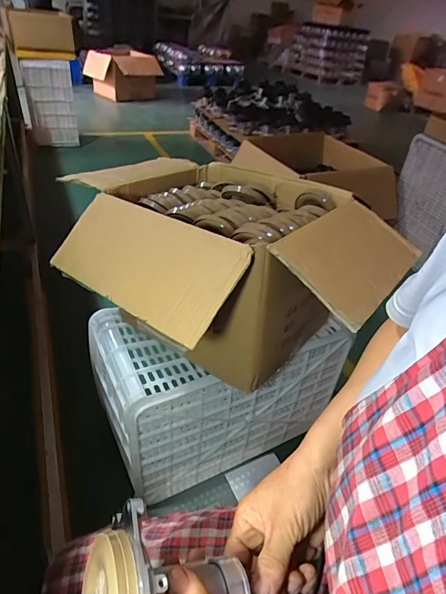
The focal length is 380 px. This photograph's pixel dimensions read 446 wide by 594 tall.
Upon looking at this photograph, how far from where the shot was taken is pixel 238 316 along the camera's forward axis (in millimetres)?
646

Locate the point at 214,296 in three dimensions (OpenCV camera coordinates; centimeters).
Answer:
(-1.2, -0.1, 56.1)

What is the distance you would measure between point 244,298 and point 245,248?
91 millimetres

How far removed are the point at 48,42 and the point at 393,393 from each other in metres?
2.46

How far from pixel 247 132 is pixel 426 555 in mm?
2422

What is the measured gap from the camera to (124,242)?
2.141ft

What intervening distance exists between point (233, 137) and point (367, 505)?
2573 mm

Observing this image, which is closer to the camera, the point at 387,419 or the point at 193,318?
the point at 387,419

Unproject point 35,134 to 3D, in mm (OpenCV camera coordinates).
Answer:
(-1072, -929, 2160)

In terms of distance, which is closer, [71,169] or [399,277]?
[399,277]

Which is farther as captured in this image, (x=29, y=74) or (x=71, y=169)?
(x=71, y=169)

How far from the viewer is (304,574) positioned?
1.028ft

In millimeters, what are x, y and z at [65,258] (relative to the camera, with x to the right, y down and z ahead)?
(-291, -72, 696)

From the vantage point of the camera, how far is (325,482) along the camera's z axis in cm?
33.4

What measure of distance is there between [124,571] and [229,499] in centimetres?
86.4

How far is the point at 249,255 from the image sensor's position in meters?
0.56

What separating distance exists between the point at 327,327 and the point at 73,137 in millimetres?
2115

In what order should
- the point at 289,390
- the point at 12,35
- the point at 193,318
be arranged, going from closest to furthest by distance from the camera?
the point at 193,318, the point at 289,390, the point at 12,35

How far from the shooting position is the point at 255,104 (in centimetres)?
242.0

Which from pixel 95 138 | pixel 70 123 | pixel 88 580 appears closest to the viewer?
pixel 88 580

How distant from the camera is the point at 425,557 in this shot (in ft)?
0.58

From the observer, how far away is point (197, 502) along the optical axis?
1005 millimetres

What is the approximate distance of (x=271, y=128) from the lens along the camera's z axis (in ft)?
7.74
